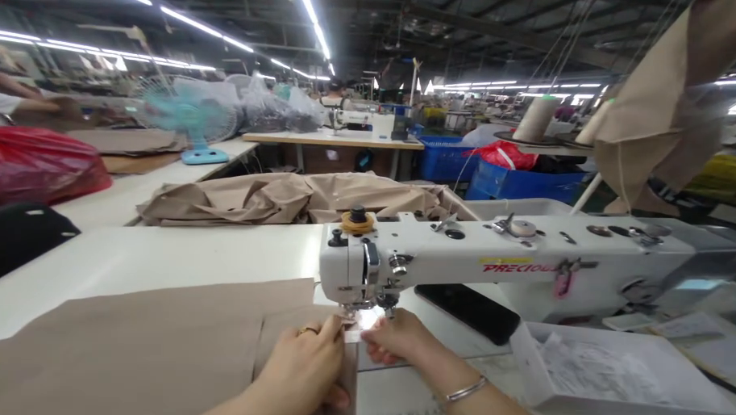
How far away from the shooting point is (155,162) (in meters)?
1.189

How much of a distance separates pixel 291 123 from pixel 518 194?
163.5cm

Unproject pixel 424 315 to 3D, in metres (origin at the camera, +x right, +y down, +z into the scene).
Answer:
(0.090, 0.224, 0.386)

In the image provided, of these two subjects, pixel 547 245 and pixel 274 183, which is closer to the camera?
pixel 547 245

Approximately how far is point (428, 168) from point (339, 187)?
4.209 feet

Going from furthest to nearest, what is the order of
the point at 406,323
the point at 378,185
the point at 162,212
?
1. the point at 378,185
2. the point at 162,212
3. the point at 406,323

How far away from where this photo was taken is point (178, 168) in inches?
44.42

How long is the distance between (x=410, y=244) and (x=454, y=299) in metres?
0.656

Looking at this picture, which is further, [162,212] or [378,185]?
[378,185]

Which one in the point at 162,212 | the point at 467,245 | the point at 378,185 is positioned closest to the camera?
the point at 467,245

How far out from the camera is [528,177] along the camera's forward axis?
1.433 meters

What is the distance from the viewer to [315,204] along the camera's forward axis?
73.0 centimetres

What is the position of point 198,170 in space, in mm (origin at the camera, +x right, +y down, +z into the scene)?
(-707, -205, 1121)

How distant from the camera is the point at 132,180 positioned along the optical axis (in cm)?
96.5

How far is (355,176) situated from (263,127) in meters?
1.202

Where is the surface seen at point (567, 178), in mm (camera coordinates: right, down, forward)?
(1214, -232, 1431)

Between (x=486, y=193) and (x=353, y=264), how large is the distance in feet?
5.060

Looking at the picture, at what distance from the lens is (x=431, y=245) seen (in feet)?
0.851

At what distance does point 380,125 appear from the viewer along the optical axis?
1.813m

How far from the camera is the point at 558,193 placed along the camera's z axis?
147.0 centimetres

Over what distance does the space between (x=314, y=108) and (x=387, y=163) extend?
2.501ft

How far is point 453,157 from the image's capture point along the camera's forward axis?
185.0 centimetres
